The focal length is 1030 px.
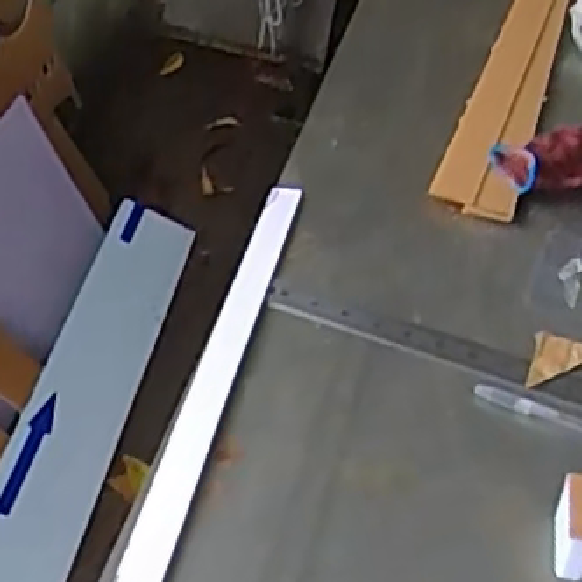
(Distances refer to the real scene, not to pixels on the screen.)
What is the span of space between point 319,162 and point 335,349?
0.234 metres

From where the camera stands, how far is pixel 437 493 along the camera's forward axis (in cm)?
67.9

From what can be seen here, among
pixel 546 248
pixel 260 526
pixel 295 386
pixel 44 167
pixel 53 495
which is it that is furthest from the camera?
pixel 44 167

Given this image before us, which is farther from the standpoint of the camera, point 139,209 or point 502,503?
point 139,209

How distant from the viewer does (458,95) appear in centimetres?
100.1

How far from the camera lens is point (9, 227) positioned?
1.657 metres

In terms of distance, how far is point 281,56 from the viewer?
8.029 ft

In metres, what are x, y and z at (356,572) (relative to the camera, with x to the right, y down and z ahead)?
(0.040, 0.169, 0.640)

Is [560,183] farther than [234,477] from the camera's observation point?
Yes

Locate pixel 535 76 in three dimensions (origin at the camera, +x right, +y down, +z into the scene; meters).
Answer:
(0.248, -0.218, 1.029)

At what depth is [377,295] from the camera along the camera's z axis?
2.670ft

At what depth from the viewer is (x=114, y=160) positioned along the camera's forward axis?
204.5cm

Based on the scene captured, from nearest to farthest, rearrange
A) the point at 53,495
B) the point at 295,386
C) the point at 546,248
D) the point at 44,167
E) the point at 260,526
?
the point at 260,526, the point at 295,386, the point at 546,248, the point at 53,495, the point at 44,167

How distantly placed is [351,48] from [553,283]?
1.371 feet

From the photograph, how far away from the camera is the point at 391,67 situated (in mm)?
1059

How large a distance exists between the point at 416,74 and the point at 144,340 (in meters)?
0.854

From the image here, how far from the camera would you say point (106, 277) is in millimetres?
1800

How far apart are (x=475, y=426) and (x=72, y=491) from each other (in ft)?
3.167

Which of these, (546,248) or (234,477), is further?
(546,248)

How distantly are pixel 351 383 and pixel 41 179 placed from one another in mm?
1145

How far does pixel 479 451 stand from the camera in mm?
702

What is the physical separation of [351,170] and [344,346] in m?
0.214

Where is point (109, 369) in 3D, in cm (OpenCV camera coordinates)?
(-29.2, 12.5, 169.1)
